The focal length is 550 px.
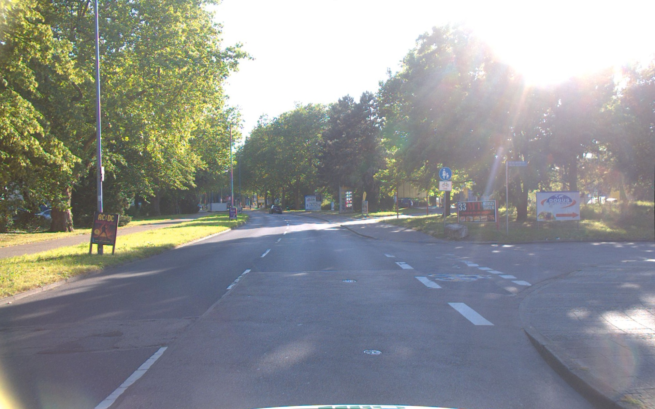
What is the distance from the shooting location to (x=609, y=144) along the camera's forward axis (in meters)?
28.8

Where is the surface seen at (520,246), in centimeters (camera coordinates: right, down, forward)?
(675, 155, 1987)

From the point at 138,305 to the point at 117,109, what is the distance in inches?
840

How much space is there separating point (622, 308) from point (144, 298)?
24.7 ft

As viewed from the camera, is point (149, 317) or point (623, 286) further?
point (623, 286)

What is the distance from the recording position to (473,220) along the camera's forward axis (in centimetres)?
2484

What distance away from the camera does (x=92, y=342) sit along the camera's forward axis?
638 centimetres

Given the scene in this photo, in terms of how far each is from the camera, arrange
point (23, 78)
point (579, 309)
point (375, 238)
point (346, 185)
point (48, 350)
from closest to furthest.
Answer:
point (48, 350)
point (579, 309)
point (23, 78)
point (375, 238)
point (346, 185)

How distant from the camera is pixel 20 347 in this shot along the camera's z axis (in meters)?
6.24

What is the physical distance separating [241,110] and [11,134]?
5673 centimetres

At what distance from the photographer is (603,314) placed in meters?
7.20

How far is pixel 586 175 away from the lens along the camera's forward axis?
126 feet

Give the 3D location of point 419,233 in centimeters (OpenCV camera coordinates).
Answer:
(408, 146, 2611)

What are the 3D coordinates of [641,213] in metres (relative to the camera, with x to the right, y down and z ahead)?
(18.50, 0.70, 33.06)

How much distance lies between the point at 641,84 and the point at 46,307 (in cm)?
3413

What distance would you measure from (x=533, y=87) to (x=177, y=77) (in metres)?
18.2

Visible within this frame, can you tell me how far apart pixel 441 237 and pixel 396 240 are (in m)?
1.92

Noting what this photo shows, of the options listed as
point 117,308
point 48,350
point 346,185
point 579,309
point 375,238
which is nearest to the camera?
point 48,350

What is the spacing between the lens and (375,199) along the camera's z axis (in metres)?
65.0

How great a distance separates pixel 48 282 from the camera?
36.9 feet

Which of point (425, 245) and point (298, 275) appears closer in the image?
point (298, 275)

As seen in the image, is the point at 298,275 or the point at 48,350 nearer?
the point at 48,350

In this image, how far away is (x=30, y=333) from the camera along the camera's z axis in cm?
714
